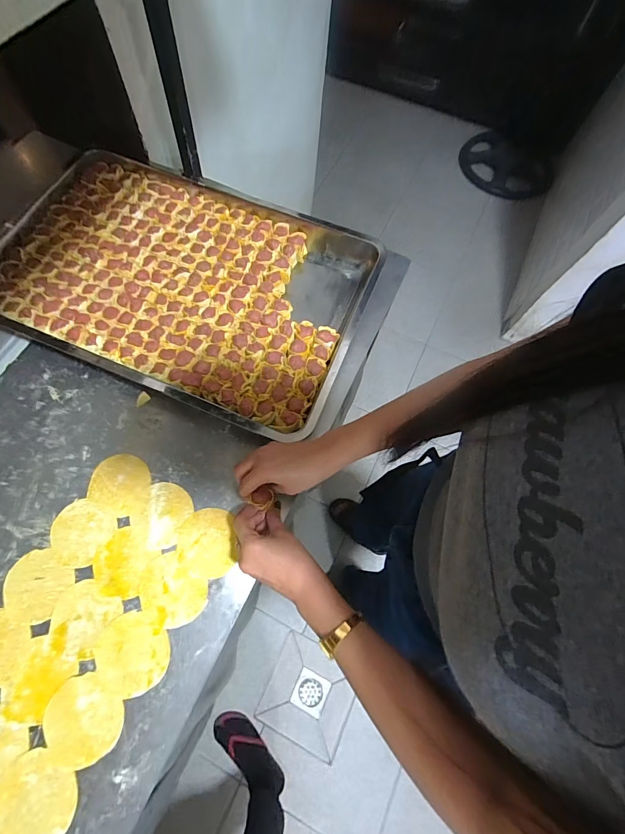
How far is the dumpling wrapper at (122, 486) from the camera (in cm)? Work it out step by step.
Edge pixels: (88, 487), (150, 487)
Actual span: about 8.6 cm
Span in pixels = 150 - 88 = 62 px
Focal length: about 370 px
Distance = focal length * actual span / span in pixels = 370 * 8.6 / 62 = 51.3 cm
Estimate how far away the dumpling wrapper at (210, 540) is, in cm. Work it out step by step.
Edge pixels: (208, 508), (208, 579)
Actual span: about 9.3 cm
Span in pixels = 579 - 508 = 71 px
Distance = focal length * actual span / span in pixels = 370 * 9.3 / 71 = 48.5 cm
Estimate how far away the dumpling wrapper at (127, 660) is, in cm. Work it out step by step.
Edge pixels: (132, 610), (132, 699)
Actual span: about 10.3 cm
Span in pixels = 699 - 610 = 89 px
Distance = focal length * actual span / span in pixels = 370 * 10.3 / 89 = 42.8 cm
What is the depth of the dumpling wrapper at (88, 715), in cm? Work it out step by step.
Edge pixels: (120, 696), (56, 761)
Actual span: about 10.0 cm
Span in pixels = sqrt((120 - 56)^2 + (761 - 696)^2) = 91 px
Distance = focal length * actual span / span in pixels = 370 * 10.0 / 91 = 40.7 cm
